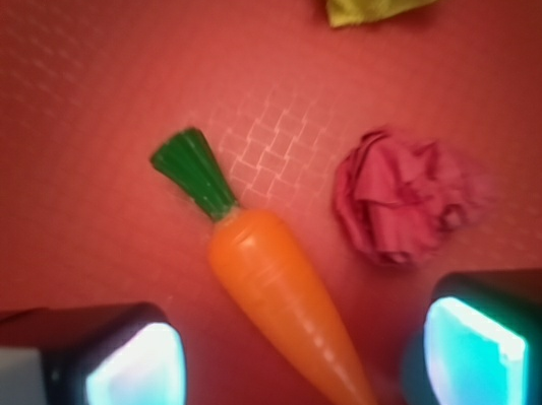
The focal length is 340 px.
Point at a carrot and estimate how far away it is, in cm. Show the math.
Pixel: (280, 301)
Opposite edges: (242, 309), (310, 264)
Span in the image = √((310 − 242)² + (309 − 264)²) = 82 px
True span ≈ 2.7 cm
Distance from the camera = focal length × true span / span in the image = 340 × 2.7 / 82 = 11.2 cm
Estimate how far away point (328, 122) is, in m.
0.135
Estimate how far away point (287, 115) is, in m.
0.134
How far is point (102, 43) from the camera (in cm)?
13.0
